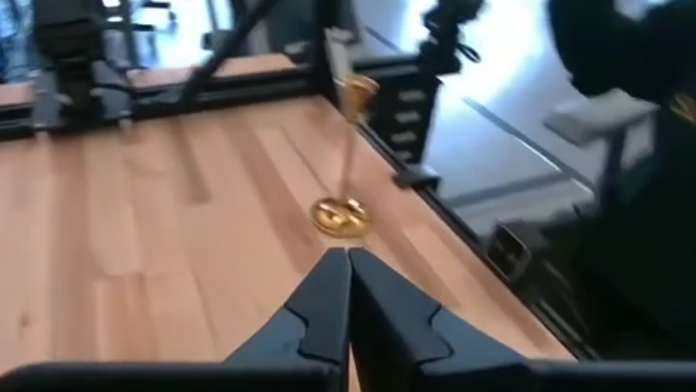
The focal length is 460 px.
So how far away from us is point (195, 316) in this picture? It's roughly 15.7 in from the lens.
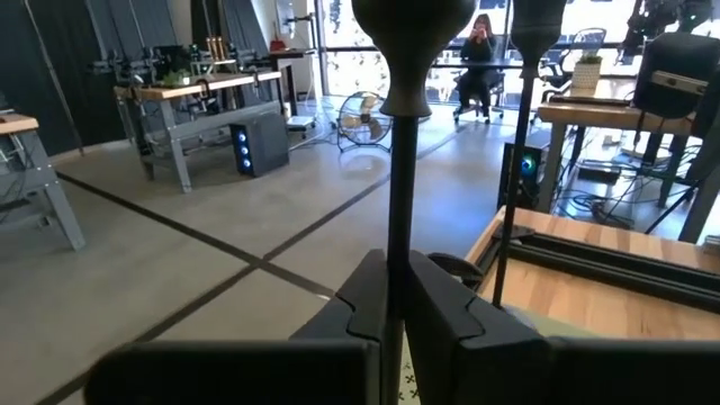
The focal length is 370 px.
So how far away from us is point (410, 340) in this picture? It's roughly 3.5 in from the lens.
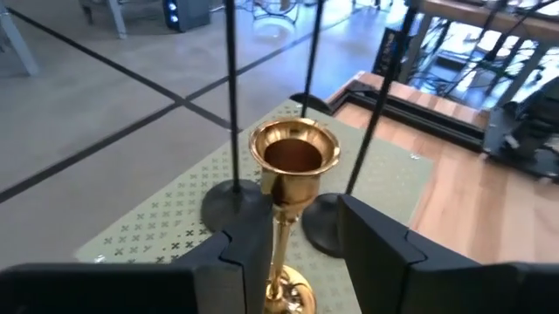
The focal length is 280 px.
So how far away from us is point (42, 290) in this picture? It's roughly 1.4 in from the lens.
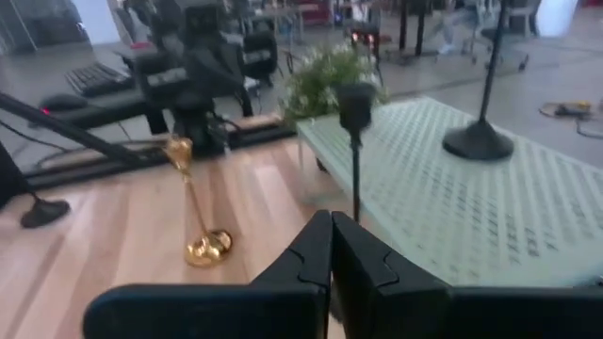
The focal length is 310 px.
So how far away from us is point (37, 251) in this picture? It's roughly 17.5 in from the lens.
